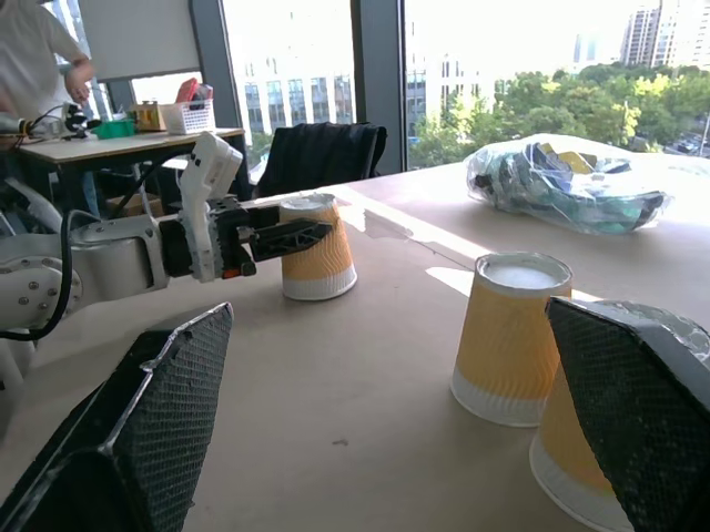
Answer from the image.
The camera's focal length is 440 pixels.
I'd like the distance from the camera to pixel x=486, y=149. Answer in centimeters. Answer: 59 cm
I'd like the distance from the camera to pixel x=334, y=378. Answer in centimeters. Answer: 30 cm
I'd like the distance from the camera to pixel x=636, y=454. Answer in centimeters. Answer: 7 cm
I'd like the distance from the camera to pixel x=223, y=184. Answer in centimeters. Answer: 34 cm
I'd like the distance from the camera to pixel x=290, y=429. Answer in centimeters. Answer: 26 cm
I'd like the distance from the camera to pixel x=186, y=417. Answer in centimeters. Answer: 7 cm
